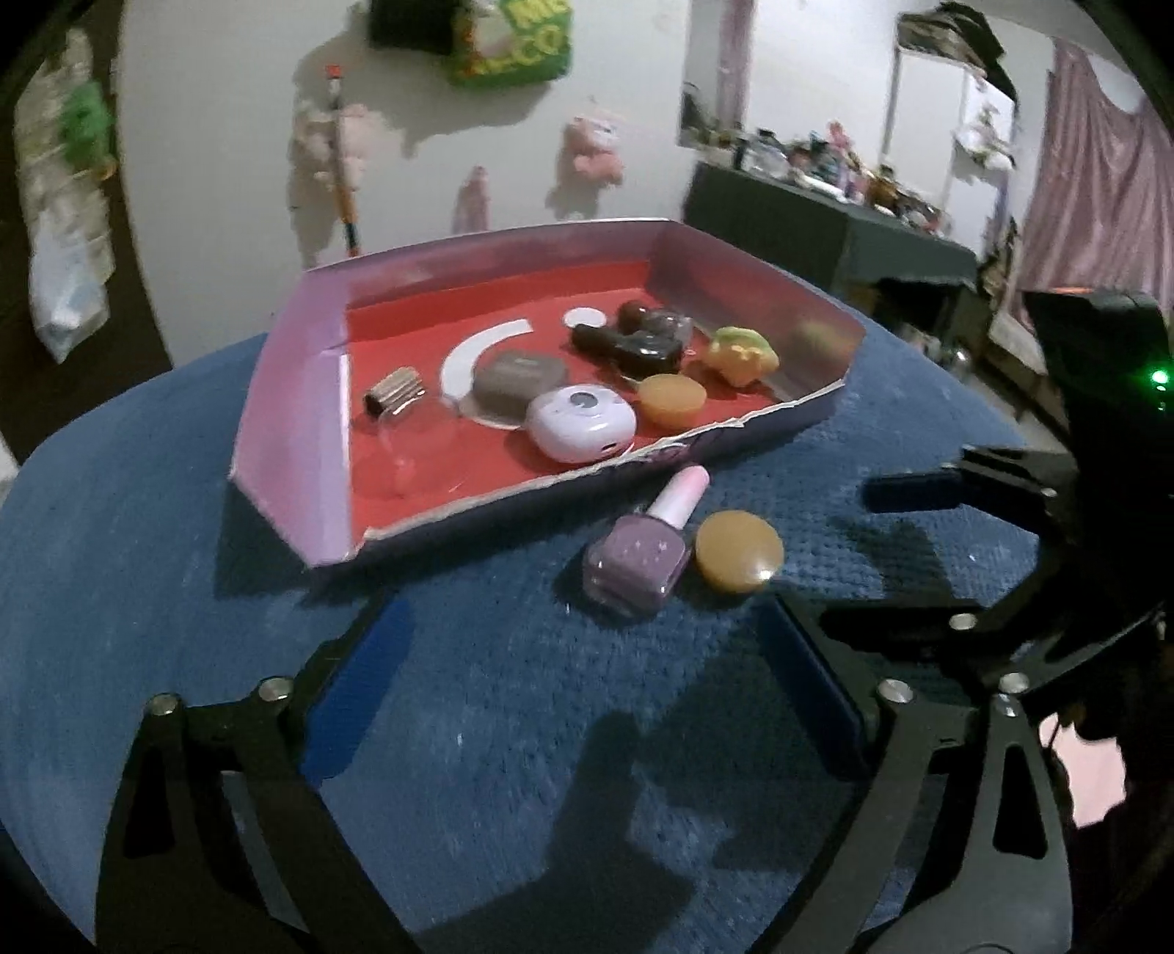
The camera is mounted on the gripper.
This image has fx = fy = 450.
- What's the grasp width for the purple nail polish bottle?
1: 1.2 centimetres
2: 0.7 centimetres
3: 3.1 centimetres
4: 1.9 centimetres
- 3: 3.1 centimetres
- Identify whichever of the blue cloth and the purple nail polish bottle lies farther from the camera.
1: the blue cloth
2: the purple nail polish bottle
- 2: the purple nail polish bottle
